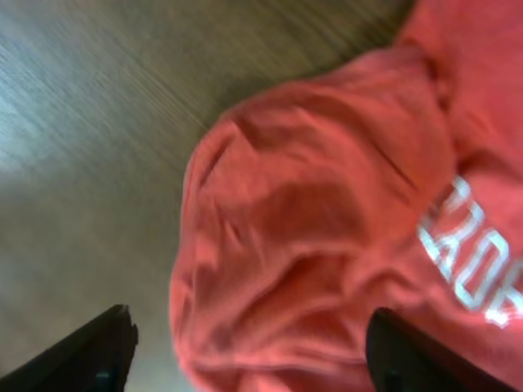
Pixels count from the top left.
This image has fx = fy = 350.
With depth held fixed, what translation aligns the gripper with the fabric at (394, 181)?
Options: right 3.0 in and up 0.0 in | left 3.0 in and up 0.0 in
right 3.0 in and up 0.0 in
If I'm looking through this camera, how far away is the fabric at (394, 181)?
Options: 15.6 in | 7.3 in
7.3 in
